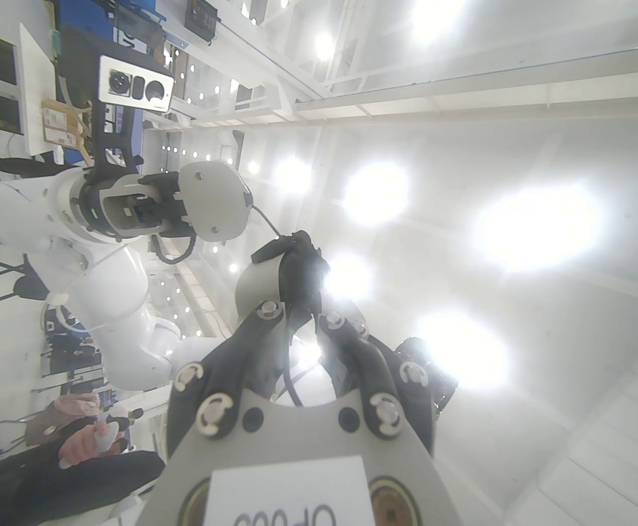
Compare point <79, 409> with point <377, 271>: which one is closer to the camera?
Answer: point <79, 409>
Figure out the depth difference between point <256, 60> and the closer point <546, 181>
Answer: 3.4 ft
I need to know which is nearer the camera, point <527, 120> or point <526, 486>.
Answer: point <527, 120>
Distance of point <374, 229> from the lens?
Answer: 16.4 ft
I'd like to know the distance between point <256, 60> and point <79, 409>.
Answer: 21.0 ft
